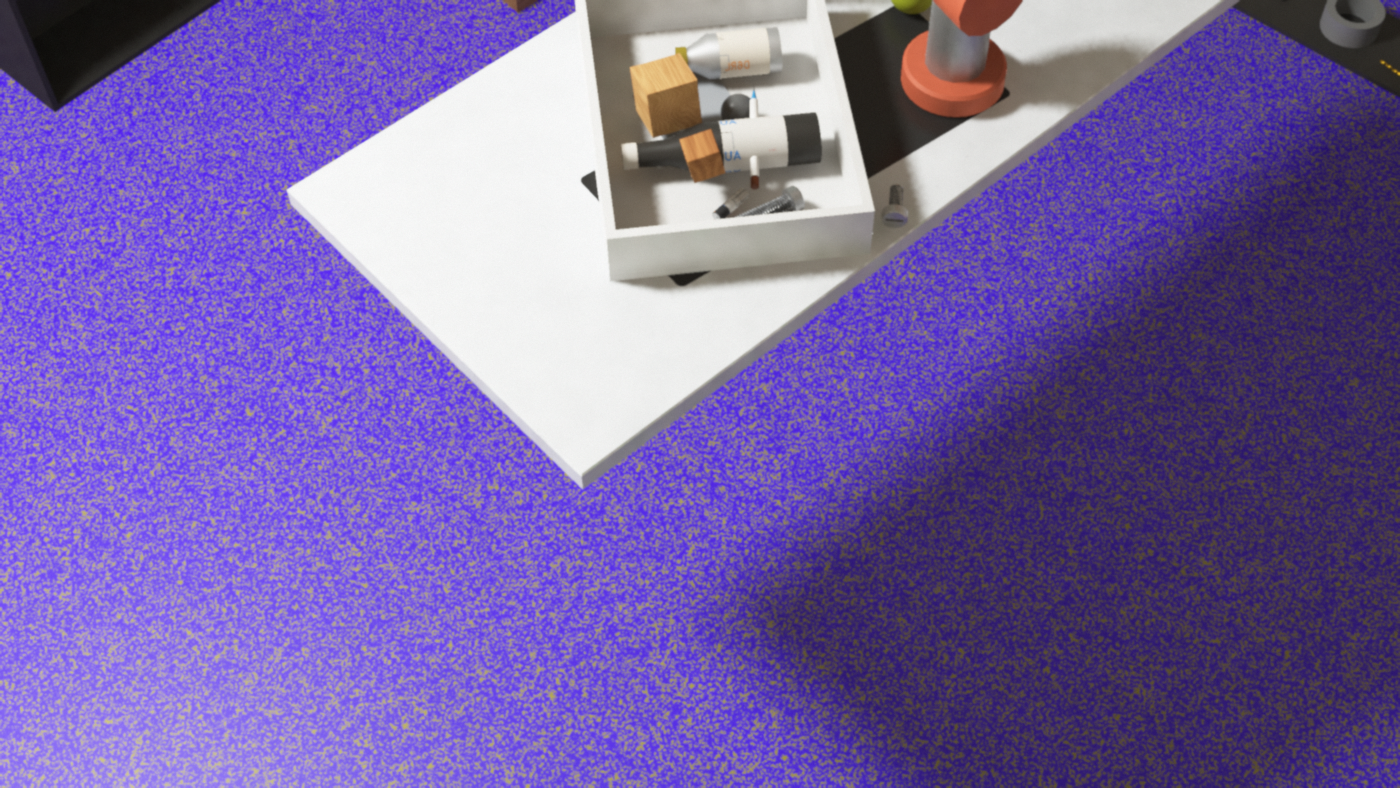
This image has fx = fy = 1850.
Along the camera's viewing axis, the bottle at (739,143) is 7 ft out.
Looking at the battery at (730,204) and the surface at (777,353), the one further back is the surface at (777,353).
Depth comparison of the surface at (281,52) and the bolt at (895,209): the farther is the surface at (281,52).
The camera is separated from the surface at (676,193) by 7 ft.
By my estimate, the surface at (659,120) is 7 ft from the camera.
